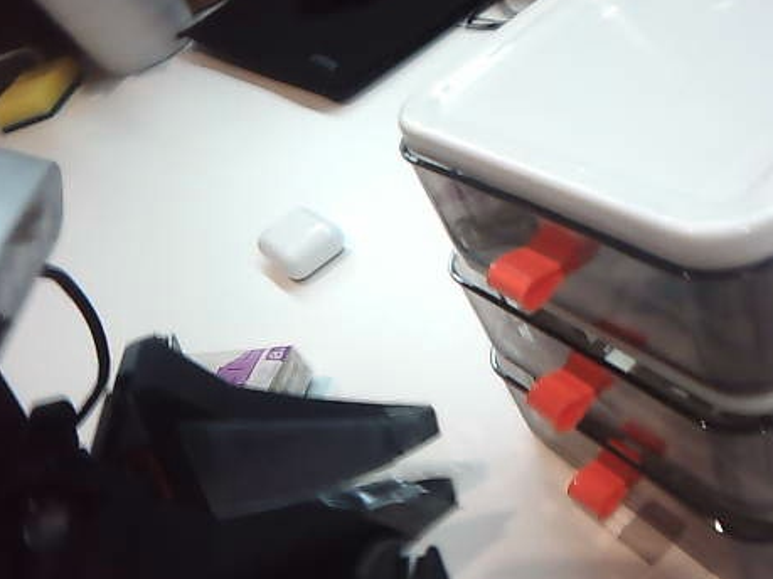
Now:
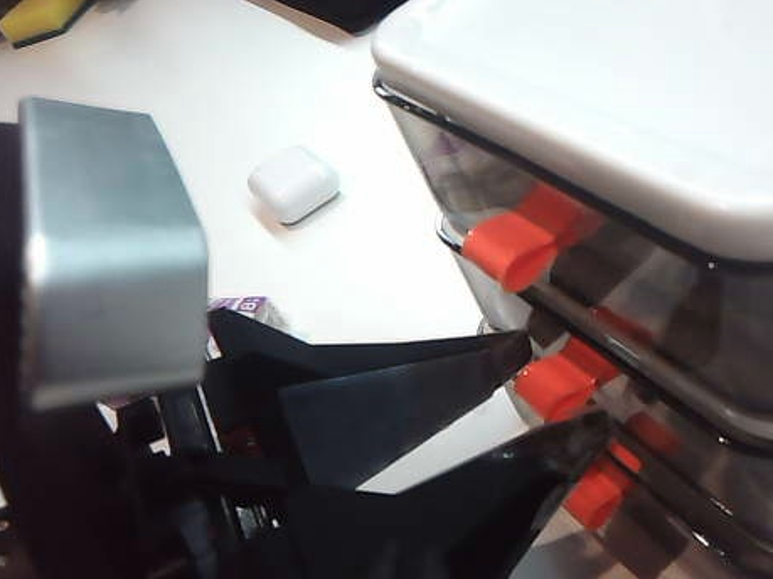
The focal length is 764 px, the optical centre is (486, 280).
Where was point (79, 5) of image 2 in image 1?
[65, 89]
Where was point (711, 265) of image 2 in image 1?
[685, 274]
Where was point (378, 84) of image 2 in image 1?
[405, 151]
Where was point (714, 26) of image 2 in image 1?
[672, 95]
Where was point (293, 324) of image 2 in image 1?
[316, 370]
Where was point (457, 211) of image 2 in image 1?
[473, 250]
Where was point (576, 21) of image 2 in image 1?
[563, 95]
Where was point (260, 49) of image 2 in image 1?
[249, 122]
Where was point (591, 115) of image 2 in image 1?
[584, 169]
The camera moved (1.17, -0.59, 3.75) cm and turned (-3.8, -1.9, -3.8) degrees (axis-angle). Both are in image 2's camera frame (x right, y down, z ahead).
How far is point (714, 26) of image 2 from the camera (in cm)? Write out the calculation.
Same point in image 1: (672, 95)
Lens distortion: small
Corrected for the turn = (672, 95) rotated by (3.8, 1.9, 3.8) degrees = (717, 53)
Parallax in y = 53 − 26 = 27 px
Pixels from centre = 53 − 280 = -227 px
Depth = (focal length × move down − pixels from centre × move ahead) / parallax = (764 × (-0.59) − (-227) × 3.75) / 27 = (-450.76 − (-851.25)) / 27 = 400.49 / 27 = 14.8 cm
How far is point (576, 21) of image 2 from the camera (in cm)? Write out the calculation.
Same point in image 1: (563, 95)
Lens distortion: small
Corrected for the turn = (563, 95) rotated by (3.8, 1.9, 3.8) degrees = (604, 46)
Parallax in x = 604 − 576 = 28 px
Pixels from centre = 604 − 486 = 118 px
Depth = (focal length × move right − pixels from centre × move ahead) / parallax = (764 × 1.17 − 118 × 3.75) / 28 = (893.88 − 442.5) / 28 = 451.38 / 28 = 16.1 cm
